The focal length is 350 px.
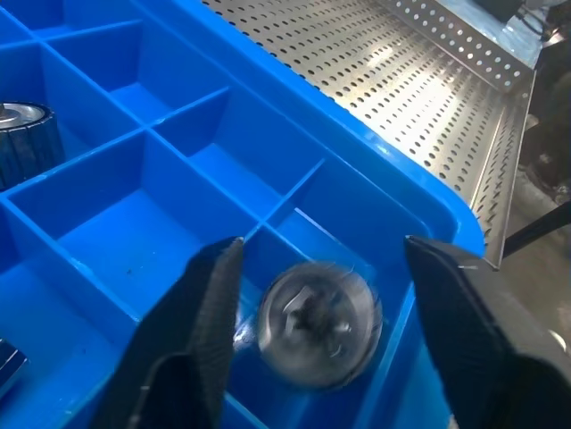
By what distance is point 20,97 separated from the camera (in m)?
0.144

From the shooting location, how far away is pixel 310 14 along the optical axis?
15.02 inches

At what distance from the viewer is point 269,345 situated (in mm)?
103

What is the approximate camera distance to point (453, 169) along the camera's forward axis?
12.02 inches

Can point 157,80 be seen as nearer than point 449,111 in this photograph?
Yes

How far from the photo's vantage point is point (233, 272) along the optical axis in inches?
3.77

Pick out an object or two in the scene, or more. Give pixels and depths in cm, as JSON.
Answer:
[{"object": "roller", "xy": [314, 322], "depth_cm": 10.5}]

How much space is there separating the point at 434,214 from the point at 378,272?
0.142 feet

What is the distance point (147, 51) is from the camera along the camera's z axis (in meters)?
0.179

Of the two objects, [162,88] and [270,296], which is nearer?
[270,296]

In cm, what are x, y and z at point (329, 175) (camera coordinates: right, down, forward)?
(2.1, -1.9, 16.3)

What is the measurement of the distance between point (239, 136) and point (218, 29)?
50 mm

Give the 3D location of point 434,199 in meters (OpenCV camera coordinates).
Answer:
(0.063, -0.007, 0.145)

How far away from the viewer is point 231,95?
0.555ft

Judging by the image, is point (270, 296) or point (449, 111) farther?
point (449, 111)

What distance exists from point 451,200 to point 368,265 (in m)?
0.052

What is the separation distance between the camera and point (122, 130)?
14.2cm

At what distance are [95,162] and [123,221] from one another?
3.3 cm
